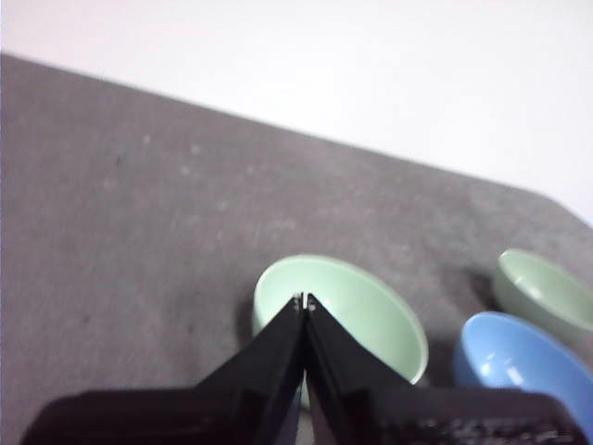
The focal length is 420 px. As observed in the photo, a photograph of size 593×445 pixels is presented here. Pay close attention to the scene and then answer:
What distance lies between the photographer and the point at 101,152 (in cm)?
50.9

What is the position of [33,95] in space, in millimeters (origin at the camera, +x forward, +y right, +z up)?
(570, -363, 172)

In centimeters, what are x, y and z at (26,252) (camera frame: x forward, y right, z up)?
(33.5, -21.9, -2.3)

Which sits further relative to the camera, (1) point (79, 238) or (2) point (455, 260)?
(2) point (455, 260)

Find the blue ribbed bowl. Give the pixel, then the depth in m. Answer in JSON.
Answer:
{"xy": [519, 366], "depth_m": 0.413}

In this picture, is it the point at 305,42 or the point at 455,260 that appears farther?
the point at 305,42

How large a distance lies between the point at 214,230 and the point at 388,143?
1.876 ft

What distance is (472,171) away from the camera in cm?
102.4

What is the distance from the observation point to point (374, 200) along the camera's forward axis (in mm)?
692

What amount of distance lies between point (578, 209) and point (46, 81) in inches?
50.13

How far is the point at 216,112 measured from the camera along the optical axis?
30.48 inches

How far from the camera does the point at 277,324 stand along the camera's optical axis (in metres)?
0.108

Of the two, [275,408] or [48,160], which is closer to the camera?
[275,408]

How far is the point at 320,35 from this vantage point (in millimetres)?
744

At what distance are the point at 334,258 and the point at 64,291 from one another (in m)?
0.280

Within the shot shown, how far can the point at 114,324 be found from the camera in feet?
1.011

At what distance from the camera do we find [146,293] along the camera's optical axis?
0.345 m

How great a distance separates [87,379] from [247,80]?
61.1 centimetres
